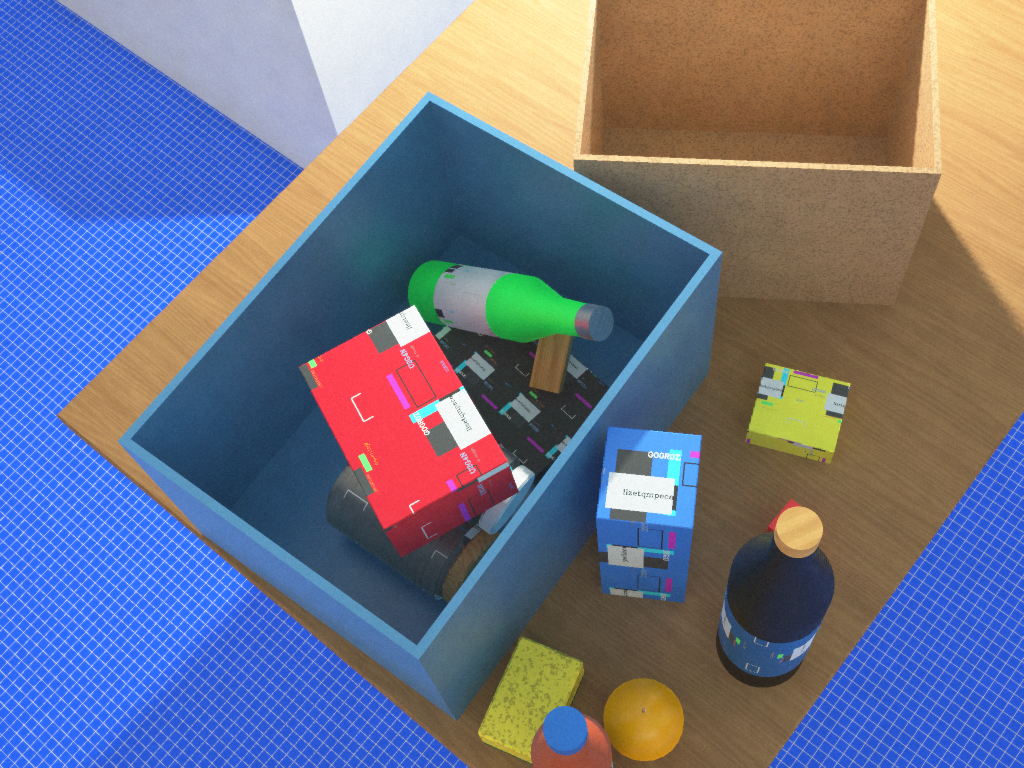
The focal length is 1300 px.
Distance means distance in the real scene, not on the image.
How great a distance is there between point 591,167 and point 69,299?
1.435 metres

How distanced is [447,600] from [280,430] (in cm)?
24.0

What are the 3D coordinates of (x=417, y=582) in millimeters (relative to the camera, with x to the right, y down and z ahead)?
(-81, 171, 1119)

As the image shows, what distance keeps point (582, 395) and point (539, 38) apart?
451 millimetres

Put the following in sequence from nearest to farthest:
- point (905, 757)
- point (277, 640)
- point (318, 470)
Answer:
point (318, 470), point (905, 757), point (277, 640)

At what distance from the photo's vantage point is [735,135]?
1349mm

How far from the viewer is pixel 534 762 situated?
0.956m

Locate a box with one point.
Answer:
(409,431)

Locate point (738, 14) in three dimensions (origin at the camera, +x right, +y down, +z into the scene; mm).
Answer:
(208, -339, 1193)

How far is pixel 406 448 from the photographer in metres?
1.004

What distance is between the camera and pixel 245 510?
1215 millimetres

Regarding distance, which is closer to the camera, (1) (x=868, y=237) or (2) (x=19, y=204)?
(1) (x=868, y=237)

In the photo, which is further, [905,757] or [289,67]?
[289,67]

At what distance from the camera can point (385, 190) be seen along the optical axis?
3.769 ft

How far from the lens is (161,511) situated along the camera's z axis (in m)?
2.076

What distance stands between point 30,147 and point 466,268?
151.5cm

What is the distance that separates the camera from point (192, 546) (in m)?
2.046

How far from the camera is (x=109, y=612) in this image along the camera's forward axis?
201.0 centimetres
